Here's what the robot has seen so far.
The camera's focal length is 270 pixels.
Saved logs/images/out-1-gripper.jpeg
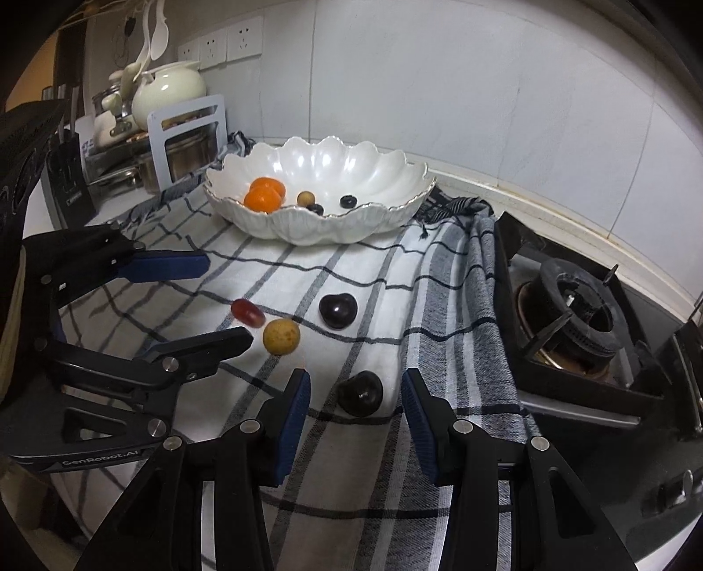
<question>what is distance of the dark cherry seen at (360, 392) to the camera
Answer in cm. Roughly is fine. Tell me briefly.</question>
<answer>Maybe 15 cm.</answer>
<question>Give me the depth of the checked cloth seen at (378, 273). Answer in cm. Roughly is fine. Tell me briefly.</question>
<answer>Roughly 25 cm from the viewpoint.</answer>
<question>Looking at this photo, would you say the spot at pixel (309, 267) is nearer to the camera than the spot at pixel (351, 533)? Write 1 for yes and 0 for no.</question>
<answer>0</answer>
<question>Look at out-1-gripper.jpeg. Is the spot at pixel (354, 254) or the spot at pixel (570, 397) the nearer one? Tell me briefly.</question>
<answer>Pretty sure it's the spot at pixel (570, 397).</answer>
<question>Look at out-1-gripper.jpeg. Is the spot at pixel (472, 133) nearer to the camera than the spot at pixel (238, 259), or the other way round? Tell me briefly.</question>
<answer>The spot at pixel (238, 259) is nearer the lens.</answer>
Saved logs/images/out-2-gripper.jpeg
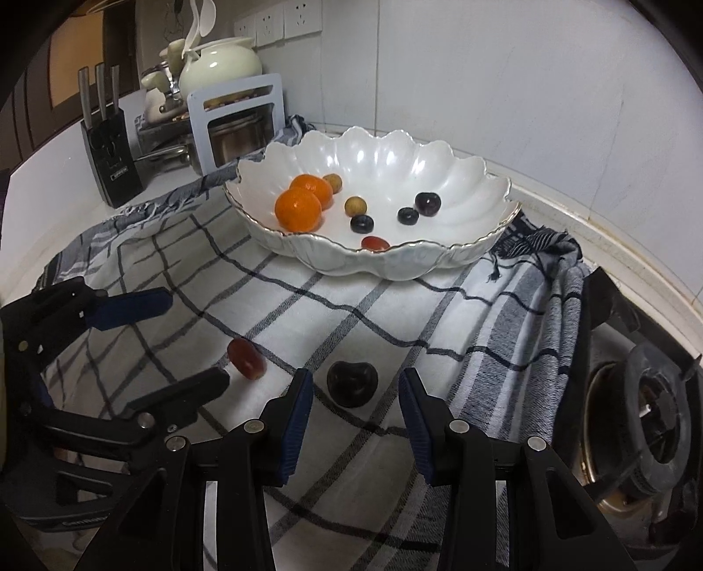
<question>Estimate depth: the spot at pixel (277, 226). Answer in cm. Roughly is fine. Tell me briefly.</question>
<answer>That's 24 cm.</answer>
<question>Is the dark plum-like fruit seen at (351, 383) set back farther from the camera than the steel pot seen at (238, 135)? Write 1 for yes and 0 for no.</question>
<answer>0</answer>
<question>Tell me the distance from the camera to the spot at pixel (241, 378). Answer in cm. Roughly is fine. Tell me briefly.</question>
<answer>I'd say 16 cm.</answer>
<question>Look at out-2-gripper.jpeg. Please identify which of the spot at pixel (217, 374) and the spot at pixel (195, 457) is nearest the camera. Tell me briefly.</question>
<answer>The spot at pixel (195, 457) is closer to the camera.</answer>
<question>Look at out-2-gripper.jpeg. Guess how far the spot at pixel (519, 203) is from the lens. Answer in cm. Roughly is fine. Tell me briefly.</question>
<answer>About 19 cm from the camera.</answer>
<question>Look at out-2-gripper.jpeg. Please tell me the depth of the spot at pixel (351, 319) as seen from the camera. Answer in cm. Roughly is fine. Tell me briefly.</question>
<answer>Maybe 19 cm.</answer>
